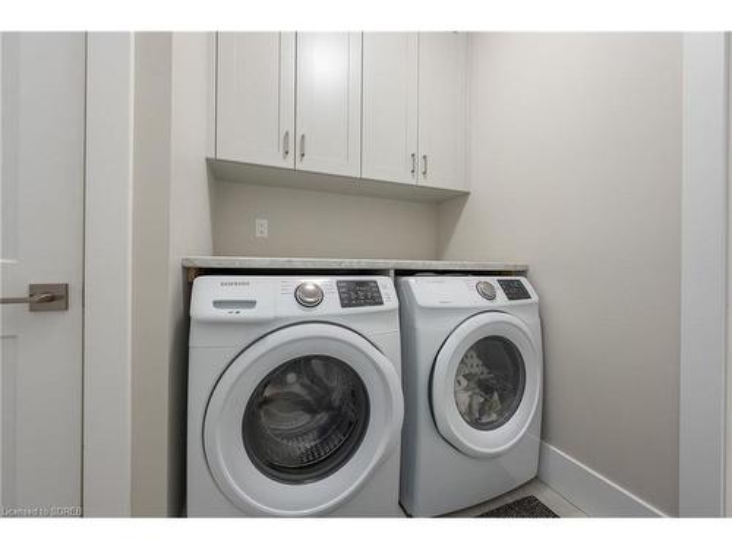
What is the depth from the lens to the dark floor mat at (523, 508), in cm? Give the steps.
Opposite edges: (477, 515), (559, 515)
Real span across the view ~ 28.7 cm
Apparent span = 559 - 477 = 82 px
Focal length ~ 300 px
Distance from the camera = focal length * real span / apparent span = 300 * 28.7 / 82 = 105.0 cm
